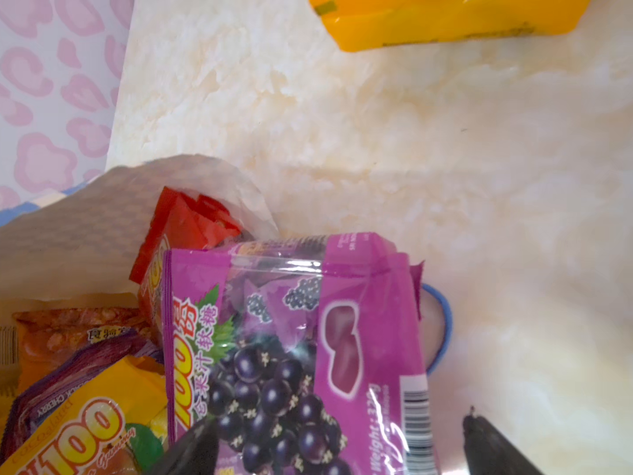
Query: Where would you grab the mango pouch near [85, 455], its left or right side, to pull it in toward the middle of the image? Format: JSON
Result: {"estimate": "right"}
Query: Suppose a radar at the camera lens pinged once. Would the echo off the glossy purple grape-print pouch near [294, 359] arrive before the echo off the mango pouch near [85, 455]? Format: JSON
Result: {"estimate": "yes"}
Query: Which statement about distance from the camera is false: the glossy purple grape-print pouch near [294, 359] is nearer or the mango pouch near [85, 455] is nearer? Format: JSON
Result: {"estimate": "the mango pouch is nearer"}
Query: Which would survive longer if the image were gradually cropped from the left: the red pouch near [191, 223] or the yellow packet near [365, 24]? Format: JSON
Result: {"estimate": "the yellow packet"}
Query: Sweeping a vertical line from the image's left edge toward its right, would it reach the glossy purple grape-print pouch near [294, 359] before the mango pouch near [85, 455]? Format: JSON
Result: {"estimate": "no"}
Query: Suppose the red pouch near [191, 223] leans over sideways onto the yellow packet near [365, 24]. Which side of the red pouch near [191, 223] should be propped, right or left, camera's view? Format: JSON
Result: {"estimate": "right"}
